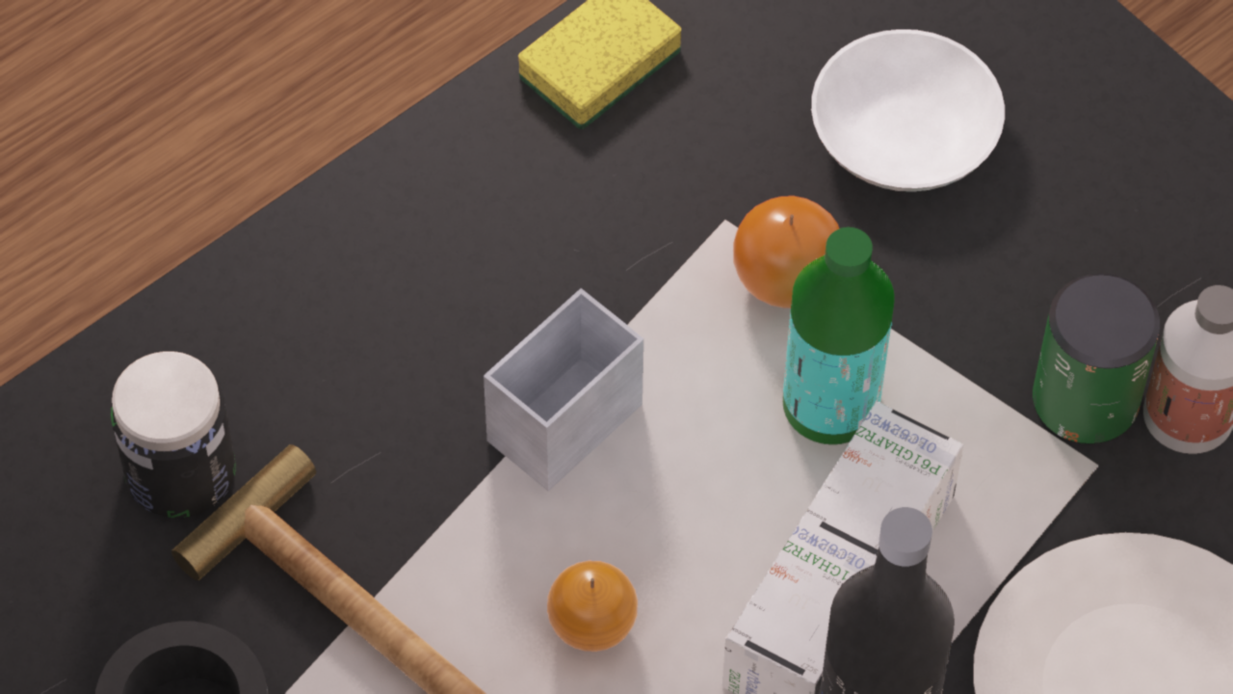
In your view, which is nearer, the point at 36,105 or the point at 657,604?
the point at 657,604

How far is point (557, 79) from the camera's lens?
252.4 centimetres

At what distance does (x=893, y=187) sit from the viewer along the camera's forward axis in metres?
2.473

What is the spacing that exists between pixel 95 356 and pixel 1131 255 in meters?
0.734

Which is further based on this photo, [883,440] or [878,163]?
[878,163]

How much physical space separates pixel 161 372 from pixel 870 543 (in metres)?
0.480

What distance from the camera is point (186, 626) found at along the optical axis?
2.272 meters

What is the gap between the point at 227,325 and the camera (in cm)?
244.9

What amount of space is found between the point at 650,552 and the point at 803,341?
18.1 cm

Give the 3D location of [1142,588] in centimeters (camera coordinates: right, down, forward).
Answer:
(35.2, 16.1, 233.7)

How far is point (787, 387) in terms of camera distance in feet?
7.808

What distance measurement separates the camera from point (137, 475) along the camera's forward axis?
7.637 feet

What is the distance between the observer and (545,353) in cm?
237.5

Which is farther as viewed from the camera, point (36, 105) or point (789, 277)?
point (36, 105)

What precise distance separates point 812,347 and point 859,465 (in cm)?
8.4

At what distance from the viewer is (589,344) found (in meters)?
2.406

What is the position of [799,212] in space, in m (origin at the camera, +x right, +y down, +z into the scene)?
(0.126, -0.093, 2.413)
